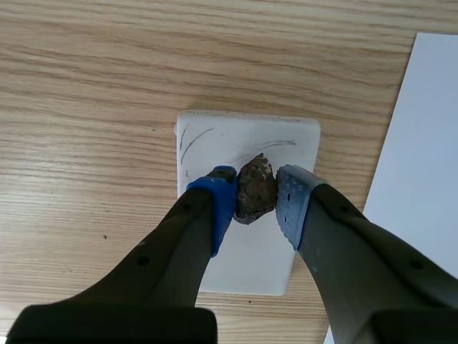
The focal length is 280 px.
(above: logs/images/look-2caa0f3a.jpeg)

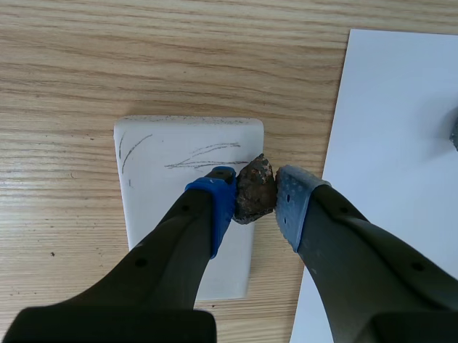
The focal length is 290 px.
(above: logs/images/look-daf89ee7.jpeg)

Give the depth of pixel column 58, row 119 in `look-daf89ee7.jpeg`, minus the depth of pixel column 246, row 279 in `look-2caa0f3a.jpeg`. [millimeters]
-29
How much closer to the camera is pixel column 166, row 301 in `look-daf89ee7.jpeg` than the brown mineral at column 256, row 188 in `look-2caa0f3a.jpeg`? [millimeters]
59
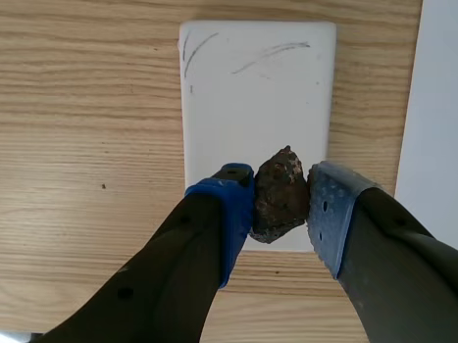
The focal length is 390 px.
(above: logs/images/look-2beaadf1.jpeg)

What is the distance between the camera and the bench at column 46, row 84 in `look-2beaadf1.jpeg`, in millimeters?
175
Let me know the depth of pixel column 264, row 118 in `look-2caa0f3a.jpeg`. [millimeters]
119
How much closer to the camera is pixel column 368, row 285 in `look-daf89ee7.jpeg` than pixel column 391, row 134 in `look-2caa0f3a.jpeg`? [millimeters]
49
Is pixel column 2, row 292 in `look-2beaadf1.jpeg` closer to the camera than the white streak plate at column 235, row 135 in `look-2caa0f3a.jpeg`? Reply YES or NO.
NO
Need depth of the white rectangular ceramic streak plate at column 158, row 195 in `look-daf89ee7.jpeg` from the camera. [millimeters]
122
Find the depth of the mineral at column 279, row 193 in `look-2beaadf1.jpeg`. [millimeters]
131
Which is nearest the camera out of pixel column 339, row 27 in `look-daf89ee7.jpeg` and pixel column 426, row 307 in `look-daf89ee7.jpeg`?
pixel column 426, row 307 in `look-daf89ee7.jpeg`
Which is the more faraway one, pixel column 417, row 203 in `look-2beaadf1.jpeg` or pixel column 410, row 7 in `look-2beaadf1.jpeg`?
pixel column 417, row 203 in `look-2beaadf1.jpeg`
